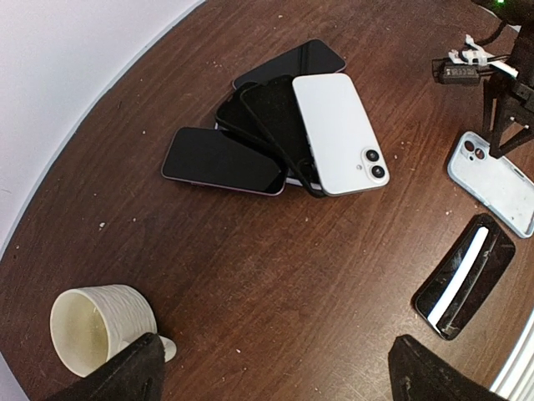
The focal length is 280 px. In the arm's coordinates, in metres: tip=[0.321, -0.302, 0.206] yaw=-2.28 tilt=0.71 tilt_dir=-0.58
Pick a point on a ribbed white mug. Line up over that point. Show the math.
Ribbed white mug: pixel (95, 321)
Spot straight below the gripper: (298, 311)
Gap right in the image ≈ -0.247 m
Gap up in the image ≈ -0.031 m
Image right, in the arm's axes = (cos(yaw), sin(yaw)) = (cos(-2.28), sin(-2.28)) = (-0.651, -0.759)
Image up, in the arm's axes = (-sin(yaw), cos(yaw)) = (0.759, -0.651)
Move = gap right × image right + gap up × image up = -0.247 × (-0.651, -0.759) + (-0.031) × (0.759, -0.651) = (0.137, 0.208) m
Goal = tip + move = (0.321, -0.302) + (0.137, 0.208) = (0.458, -0.094) m
Length of the move = √(0.137² + 0.208²) = 0.249 m
Lined up before the move (within 0.02 m)? 0.249 ≥ 0.02, so no
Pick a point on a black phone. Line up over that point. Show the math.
Black phone: pixel (449, 298)
Spot straight below the gripper: (298, 311)
Gap right in the image ≈ 0.168 m
Gap up in the image ≈ 0.003 m
Image right, in the arm's axes = (cos(yaw), sin(yaw)) = (cos(-2.28), sin(-2.28)) = (-0.651, -0.759)
Image up, in the arm's axes = (-sin(yaw), cos(yaw)) = (0.759, -0.651)
Move = gap right × image right + gap up × image up = 0.168 × (-0.651, -0.759) + 0.003 × (0.759, -0.651) = (-0.107, -0.129) m
Goal = tip + move = (0.321, -0.302) + (-0.107, -0.129) = (0.214, -0.431) m
Length of the move = √((-0.107)² + (-0.129)²) = 0.168 m
Lined up before the move (within 0.02 m)? 0.168 ≥ 0.02, so no
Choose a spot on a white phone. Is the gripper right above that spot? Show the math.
White phone: pixel (351, 166)
Spot straight below the gripper: (298, 311)
Gap right in the image ≈ 0.055 m
Gap up in the image ≈ 0.137 m
Image right, in the arm's axes = (cos(yaw), sin(yaw)) = (cos(-2.28), sin(-2.28)) = (-0.651, -0.759)
Image up, in the arm's axes = (-sin(yaw), cos(yaw)) = (0.759, -0.651)
Move = gap right × image right + gap up × image up = 0.055 × (-0.651, -0.759) + 0.137 × (0.759, -0.651) = (0.068, -0.131) m
Goal = tip + move = (0.321, -0.302) + (0.068, -0.131) = (0.389, -0.433) m
Length of the move = √(0.068² + (-0.131)²) = 0.148 m
Lined up (within 0.02 m)? 0.148 ≥ 0.02, so no
